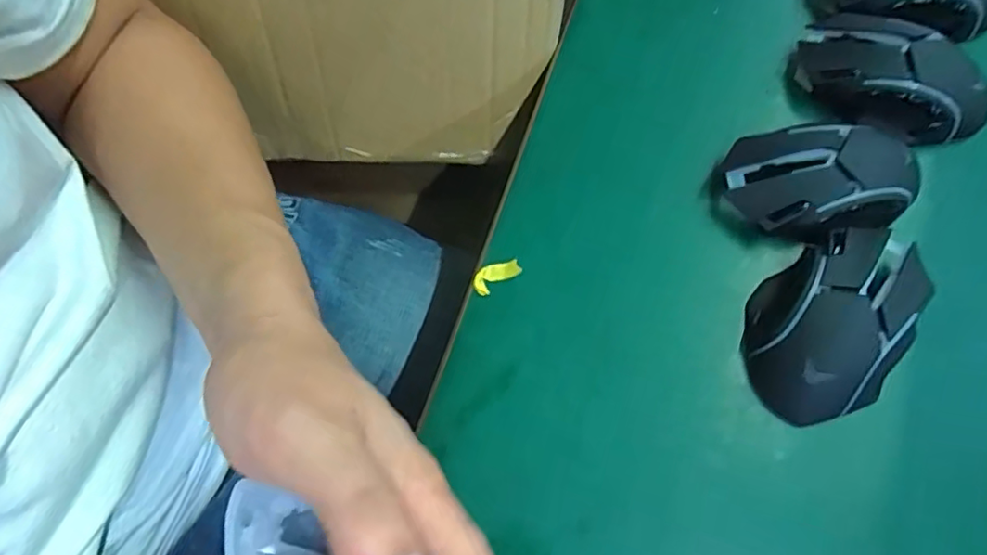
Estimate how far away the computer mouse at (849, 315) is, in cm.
31.5
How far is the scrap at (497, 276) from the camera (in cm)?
34.9
